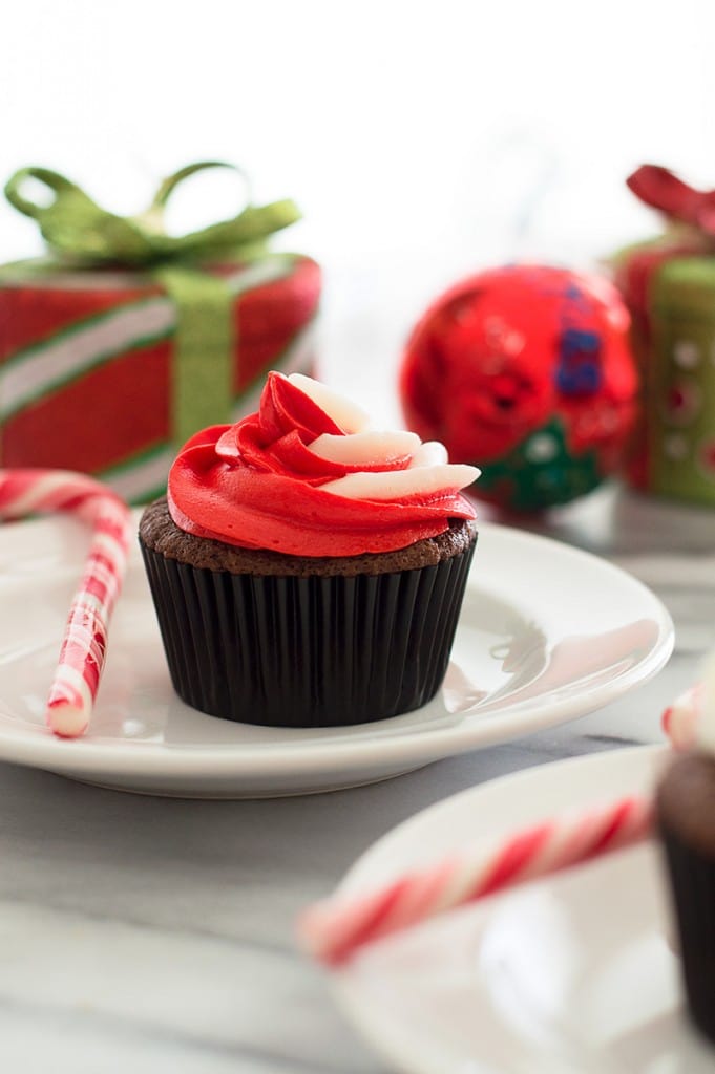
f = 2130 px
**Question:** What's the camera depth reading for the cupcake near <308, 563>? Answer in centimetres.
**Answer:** 45.2 cm

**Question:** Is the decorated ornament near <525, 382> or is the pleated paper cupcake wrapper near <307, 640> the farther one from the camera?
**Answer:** the decorated ornament

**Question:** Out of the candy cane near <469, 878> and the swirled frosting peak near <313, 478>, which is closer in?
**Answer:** the candy cane

